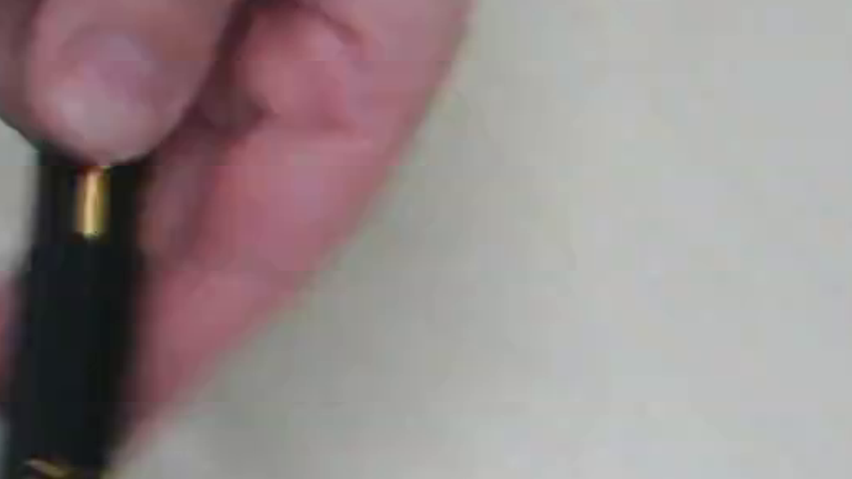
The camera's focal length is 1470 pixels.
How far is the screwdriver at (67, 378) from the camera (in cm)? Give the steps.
Physical size ~ 1.5 cm
Endpoints: (7, 370), (126, 386)
Apparent size = sqrt((126 - 7)**2 + (386 - 370)**2) = 120 px
Distance = focal length * physical size / apparent size = 1470 * 1.5 / 120 = 18.4 cm
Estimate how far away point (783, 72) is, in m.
0.35
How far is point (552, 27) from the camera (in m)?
0.36
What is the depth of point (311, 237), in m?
0.20
